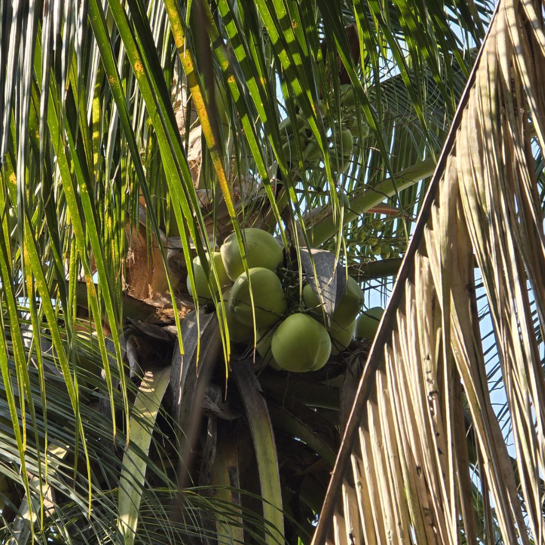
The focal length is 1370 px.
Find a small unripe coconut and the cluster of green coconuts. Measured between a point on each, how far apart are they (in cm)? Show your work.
Small unripe coconut: at (254, 252), depth ~ 405.3 cm
Cluster of green coconuts: at (271, 307), depth ~ 401.9 cm
Gap in the image plane ~ 17.1 cm
Depth gap = 405.3 - 401.9 = 3.4 cm
Distance = sqrt(gap in the image plane**2 + depth gap**2) = sqrt(17.1**2 + 3.4**2) = 17.4 cm
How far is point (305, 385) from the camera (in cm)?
427.2
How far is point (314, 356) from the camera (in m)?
3.991
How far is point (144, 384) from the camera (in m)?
4.087
